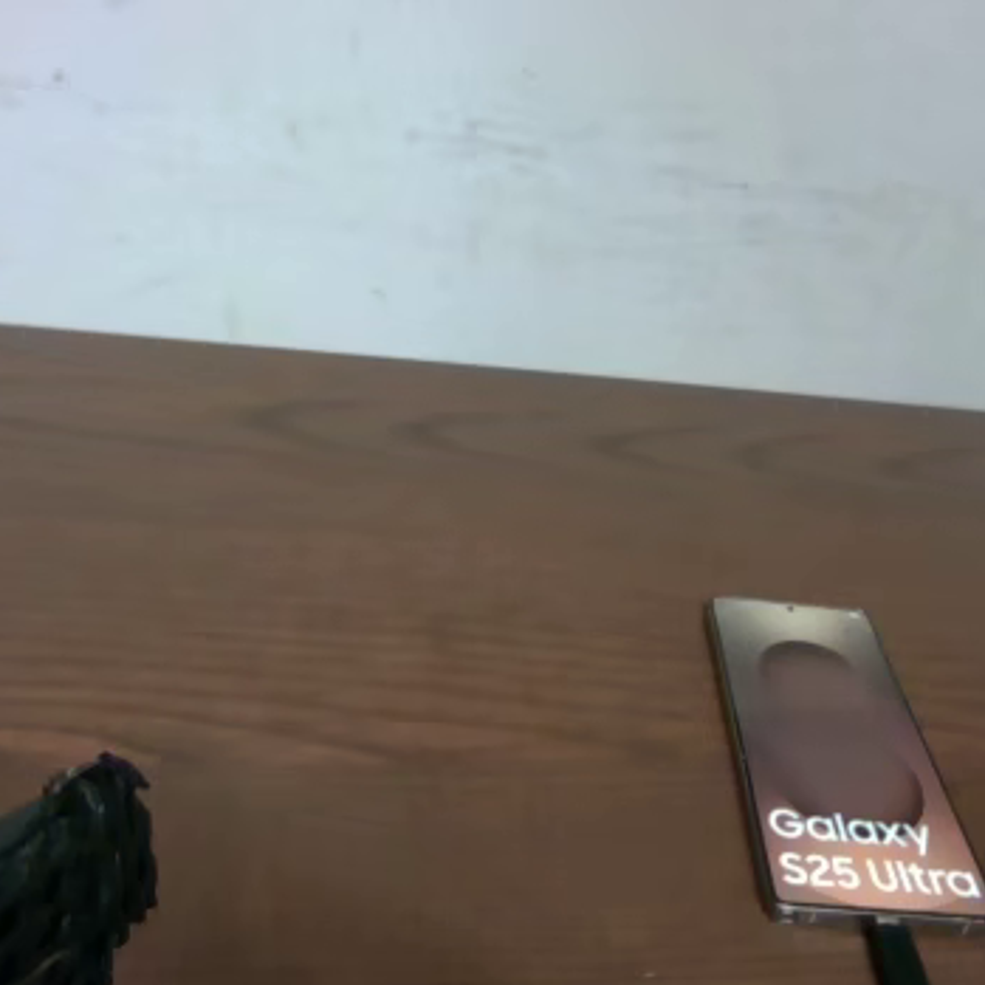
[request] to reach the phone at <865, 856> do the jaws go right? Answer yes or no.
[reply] yes
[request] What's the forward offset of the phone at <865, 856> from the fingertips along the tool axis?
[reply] 150 millimetres
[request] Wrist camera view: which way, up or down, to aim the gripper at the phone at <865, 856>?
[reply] down
